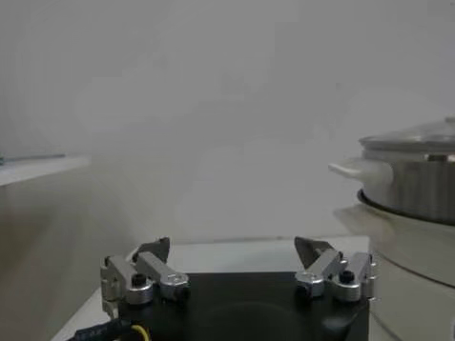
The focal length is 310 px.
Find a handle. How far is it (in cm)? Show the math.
Pixel: (369, 170)
Endpoints: (330, 164), (392, 176)
Span in the image = √((392 - 330)² + (176 - 164)²) = 63 px
Real span ≈ 6.9 cm
Distance from the camera = focal length · real span / span in the image = 310 · 6.9 / 63 = 34.0 cm
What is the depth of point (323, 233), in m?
0.68
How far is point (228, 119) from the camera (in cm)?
66.2
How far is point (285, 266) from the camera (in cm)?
54.3
